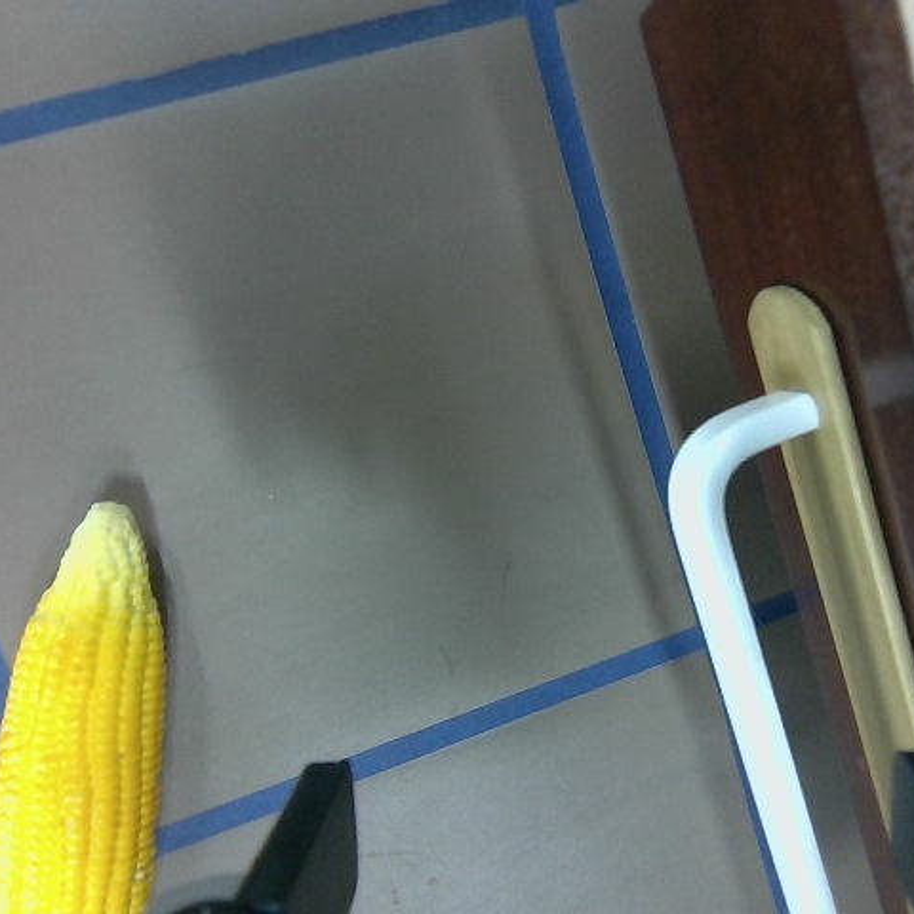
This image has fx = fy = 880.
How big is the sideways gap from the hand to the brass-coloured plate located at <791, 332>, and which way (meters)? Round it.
right by 0.04 m
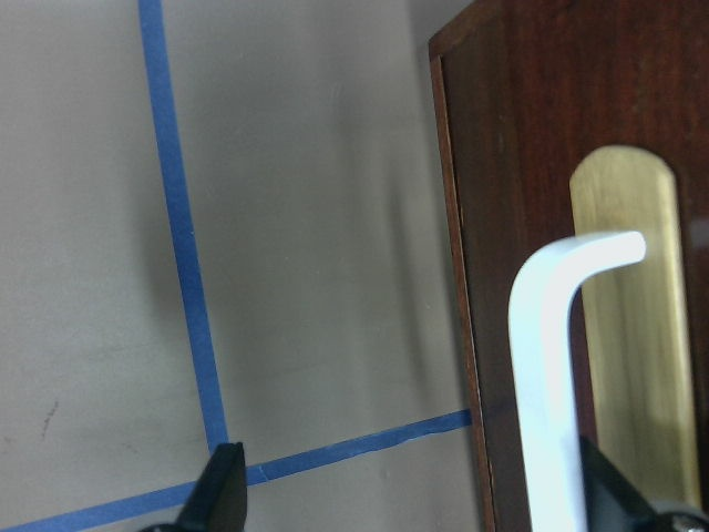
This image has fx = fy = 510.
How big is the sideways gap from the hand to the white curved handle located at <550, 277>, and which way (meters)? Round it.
right by 0.04 m
